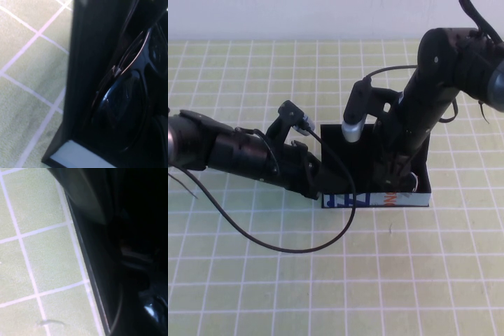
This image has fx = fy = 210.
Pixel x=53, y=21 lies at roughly 17.6 centimeters from the camera.
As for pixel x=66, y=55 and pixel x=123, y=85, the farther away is pixel x=66, y=55.
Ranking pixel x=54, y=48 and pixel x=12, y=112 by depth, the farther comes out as pixel x=54, y=48.
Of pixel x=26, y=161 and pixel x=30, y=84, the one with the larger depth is pixel x=30, y=84.
